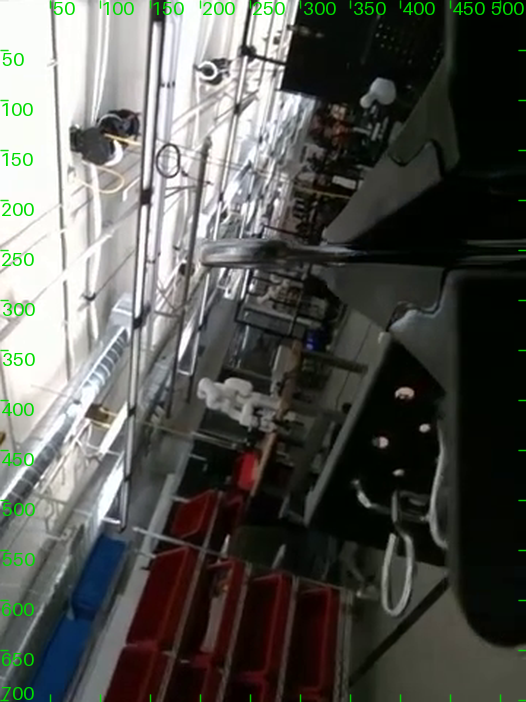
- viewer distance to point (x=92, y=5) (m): 3.2
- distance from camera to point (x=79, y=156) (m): 3.6
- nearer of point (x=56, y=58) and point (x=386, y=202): point (x=386, y=202)
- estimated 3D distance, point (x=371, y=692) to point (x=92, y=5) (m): 4.9
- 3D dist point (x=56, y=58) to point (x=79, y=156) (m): 0.7
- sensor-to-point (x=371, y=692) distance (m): 3.0
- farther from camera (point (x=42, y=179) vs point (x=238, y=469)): point (x=238, y=469)
